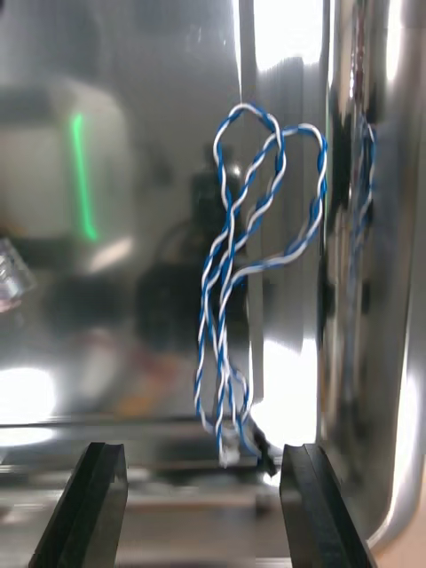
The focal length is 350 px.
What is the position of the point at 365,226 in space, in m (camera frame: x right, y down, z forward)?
(0.057, -0.021, 0.125)

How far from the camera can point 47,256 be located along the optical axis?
0.14 metres

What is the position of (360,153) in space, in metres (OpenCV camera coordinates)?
(0.054, -0.045, 0.120)

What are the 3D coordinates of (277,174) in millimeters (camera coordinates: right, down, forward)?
(26, -39, 126)

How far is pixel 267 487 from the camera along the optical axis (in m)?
0.16

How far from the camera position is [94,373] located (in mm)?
149

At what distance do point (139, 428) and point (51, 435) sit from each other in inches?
1.62

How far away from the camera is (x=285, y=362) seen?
0.15 m

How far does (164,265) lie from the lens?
136 millimetres

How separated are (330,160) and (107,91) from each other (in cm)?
8.1

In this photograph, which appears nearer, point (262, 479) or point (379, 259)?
point (379, 259)

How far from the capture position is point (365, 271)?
12.8cm

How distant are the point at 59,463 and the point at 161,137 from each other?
151 millimetres

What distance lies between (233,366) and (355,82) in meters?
0.11

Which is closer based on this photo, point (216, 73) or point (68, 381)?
point (216, 73)

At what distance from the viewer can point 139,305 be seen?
0.462 feet

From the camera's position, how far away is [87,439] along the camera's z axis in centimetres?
15.8

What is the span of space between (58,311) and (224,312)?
6.8 centimetres

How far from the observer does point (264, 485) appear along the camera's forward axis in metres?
0.16

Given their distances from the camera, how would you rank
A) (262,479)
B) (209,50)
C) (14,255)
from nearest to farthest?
(209,50) < (14,255) < (262,479)

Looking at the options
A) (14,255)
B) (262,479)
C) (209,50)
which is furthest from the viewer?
(262,479)

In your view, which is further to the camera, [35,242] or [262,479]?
[262,479]

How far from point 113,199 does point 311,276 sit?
3.17 inches
